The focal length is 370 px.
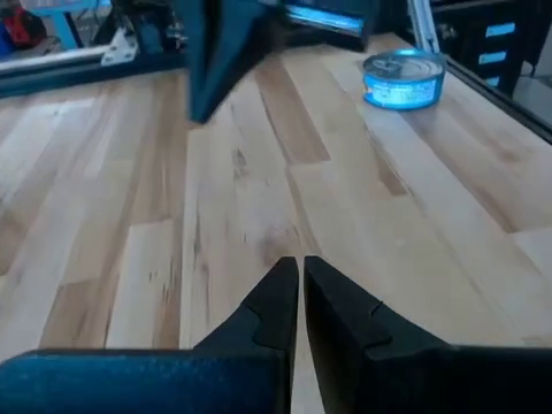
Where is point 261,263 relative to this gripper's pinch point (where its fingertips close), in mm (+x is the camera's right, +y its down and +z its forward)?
(-18, 18, 143)

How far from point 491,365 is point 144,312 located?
0.23 meters

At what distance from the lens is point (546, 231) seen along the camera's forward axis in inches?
9.84

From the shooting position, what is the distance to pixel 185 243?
27.5 cm

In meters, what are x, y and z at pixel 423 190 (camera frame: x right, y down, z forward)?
(0.116, -0.013, 0.294)

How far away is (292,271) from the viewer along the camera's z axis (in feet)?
0.30

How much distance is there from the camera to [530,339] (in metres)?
0.20

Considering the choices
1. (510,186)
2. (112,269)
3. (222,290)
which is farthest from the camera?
(510,186)

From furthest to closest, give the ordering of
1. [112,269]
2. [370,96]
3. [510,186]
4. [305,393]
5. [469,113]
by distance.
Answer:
[370,96] > [469,113] > [510,186] > [112,269] > [305,393]

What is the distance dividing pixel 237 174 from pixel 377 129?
0.479ft

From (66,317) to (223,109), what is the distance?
283 mm

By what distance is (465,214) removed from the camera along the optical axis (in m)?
0.27

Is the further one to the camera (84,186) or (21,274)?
(84,186)

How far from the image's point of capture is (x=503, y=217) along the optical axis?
0.26 metres

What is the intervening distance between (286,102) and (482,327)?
0.31 m

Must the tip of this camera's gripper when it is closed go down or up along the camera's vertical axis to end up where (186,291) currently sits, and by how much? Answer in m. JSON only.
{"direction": "down", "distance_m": 0.035}

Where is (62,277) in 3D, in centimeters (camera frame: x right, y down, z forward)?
(-15.2, 5.0, 26.0)

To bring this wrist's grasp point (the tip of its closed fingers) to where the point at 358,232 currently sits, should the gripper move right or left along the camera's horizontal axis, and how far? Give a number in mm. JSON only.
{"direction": "right", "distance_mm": 50}

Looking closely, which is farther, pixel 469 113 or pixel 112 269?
pixel 469 113

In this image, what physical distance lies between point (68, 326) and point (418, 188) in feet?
0.88

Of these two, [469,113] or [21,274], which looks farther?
[469,113]

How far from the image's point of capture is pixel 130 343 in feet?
0.71

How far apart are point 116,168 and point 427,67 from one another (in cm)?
33.5

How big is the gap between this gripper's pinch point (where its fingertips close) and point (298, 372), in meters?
0.11

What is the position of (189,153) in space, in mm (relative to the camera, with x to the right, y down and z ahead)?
(-87, -53, 370)

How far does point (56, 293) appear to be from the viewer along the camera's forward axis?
24.9 cm

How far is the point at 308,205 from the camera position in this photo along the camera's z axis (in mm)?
294
